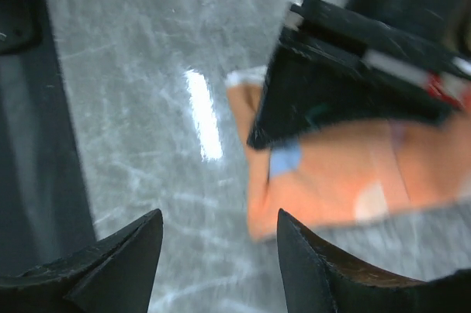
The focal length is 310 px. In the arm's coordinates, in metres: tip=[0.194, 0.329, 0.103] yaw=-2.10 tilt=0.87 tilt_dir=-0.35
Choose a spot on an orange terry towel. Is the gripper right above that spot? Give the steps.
Orange terry towel: at (356, 171)
Where the gripper would land: (244, 203)
Error right in the picture ~ 0.078 m
Error up in the picture ~ 0.023 m
Picture right, in the arm's axes = (cos(yaw), sin(yaw)) = (cos(-2.10), sin(-2.10)) = (-0.505, -0.863)
Picture up, in the arm's axes = (-sin(yaw), cos(yaw)) = (0.863, -0.505)
Move = error right * picture right + error up * picture up = 0.078 * (-0.505, -0.863) + 0.023 * (0.863, -0.505) = (-0.020, -0.079) m
Goal = tip + move = (0.194, 0.329) + (-0.020, -0.079) = (0.174, 0.250) m
Distance to move = sqrt((-0.020)**2 + (-0.079)**2) = 0.081 m
Lined up (within 0.02 m)? 0.081 >= 0.02, so no
